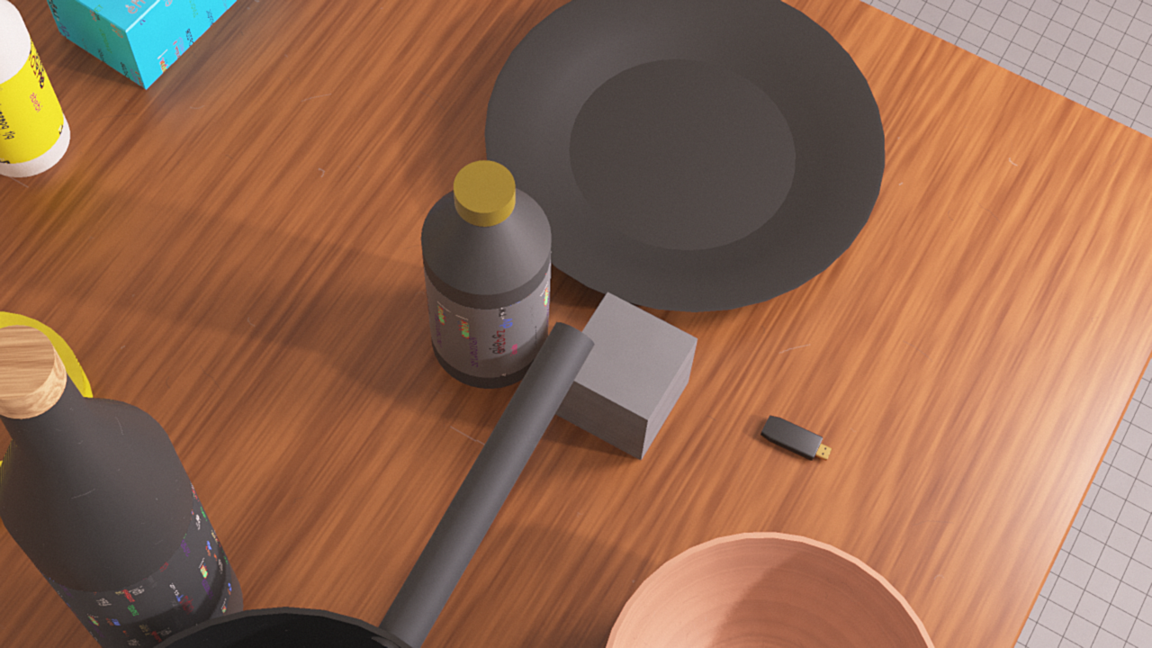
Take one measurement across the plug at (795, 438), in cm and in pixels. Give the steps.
True size ~ 3.8 cm
Opposite edges: (765, 425), (828, 454)
Apparent size = sqrt((828 - 765)**2 + (454 - 425)**2) = 69 px
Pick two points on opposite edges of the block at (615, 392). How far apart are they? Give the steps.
True size ~ 7.4 cm
Opposite edges: (593, 433), (655, 318)
Apparent size = sqrt((655 - 593)**2 + (433 - 318)**2) = 131 px
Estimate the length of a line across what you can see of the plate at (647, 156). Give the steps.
True size ~ 23.7 cm
Opposite edges: (487, 156), (884, 156)
Apparent size = 884 - 487 = 397 px
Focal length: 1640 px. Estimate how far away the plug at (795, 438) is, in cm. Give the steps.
Depth = focal length * true size / apparent size = 1640 * 3.8 / 69 = 90.3 cm
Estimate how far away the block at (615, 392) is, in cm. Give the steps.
Depth = focal length * true size / apparent size = 1640 * 7.4 / 131 = 92.6 cm
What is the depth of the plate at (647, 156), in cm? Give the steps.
Depth = focal length * true size / apparent size = 1640 * 23.7 / 397 = 97.9 cm
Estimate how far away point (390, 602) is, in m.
0.87
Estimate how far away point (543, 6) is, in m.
1.05
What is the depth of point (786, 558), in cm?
84.0
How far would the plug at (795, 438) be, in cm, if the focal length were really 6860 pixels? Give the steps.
Depth = focal length * true size / apparent size = 6860 * 3.8 / 69 = 377.8 cm
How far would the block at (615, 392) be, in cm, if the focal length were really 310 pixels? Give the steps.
Depth = focal length * true size / apparent size = 310 * 7.4 / 131 = 17.5 cm
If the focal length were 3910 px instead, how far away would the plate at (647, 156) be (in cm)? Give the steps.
Depth = focal length * true size / apparent size = 3910 * 23.7 / 397 = 233.4 cm
